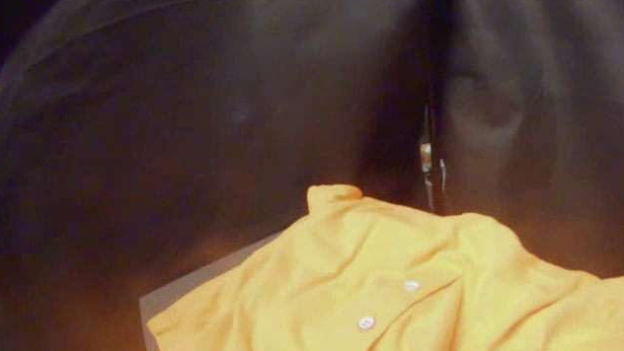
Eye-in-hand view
- Is the point at x=172, y=141 less than 0.6m from the camera? True or false?
- true
- Is the point at x=406, y=43 less than 0.2m from the camera? True or false?
- false
- Is the point at x=233, y=116 less than 1m from the camera? True or false?
- true
